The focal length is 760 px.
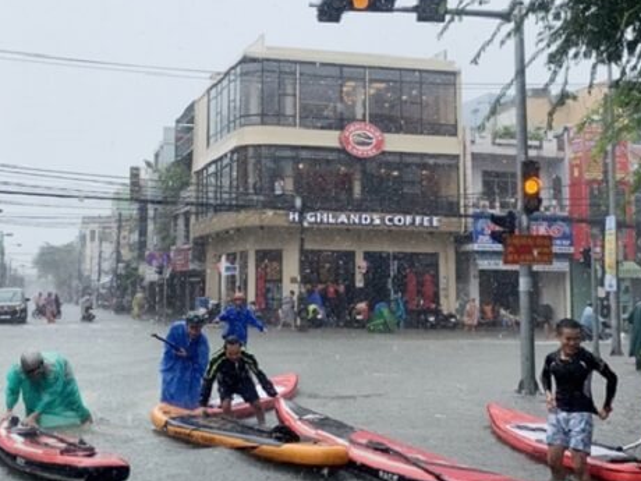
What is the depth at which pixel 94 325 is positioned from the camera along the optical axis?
1220 inches

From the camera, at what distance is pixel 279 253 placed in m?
30.4

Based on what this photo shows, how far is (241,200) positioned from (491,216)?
19.8 metres

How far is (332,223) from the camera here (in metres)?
31.8

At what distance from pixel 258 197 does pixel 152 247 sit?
11.0 metres

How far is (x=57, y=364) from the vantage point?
28.2 feet

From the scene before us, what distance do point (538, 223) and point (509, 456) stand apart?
1115 inches

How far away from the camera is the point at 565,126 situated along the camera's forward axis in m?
39.8

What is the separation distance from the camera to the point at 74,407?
8.87m

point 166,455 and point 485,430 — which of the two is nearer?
point 166,455

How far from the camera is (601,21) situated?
993 cm

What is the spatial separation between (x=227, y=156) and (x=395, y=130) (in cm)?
761

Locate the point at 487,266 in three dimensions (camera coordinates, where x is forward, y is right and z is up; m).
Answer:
(35.95, 7.57, -1.23)

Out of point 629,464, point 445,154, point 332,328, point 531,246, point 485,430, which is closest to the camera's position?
point 629,464

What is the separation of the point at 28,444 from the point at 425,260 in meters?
28.8

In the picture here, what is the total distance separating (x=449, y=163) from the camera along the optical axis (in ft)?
117

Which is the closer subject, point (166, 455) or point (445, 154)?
point (166, 455)

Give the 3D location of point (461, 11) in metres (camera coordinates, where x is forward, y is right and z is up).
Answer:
(10.62, 1.89, 3.08)

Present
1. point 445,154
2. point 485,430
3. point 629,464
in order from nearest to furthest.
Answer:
1. point 629,464
2. point 485,430
3. point 445,154

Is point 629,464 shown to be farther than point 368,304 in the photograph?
No

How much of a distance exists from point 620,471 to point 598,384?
845cm

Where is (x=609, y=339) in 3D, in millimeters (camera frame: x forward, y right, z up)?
(29960, 10820, -3746)

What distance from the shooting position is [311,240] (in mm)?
31884
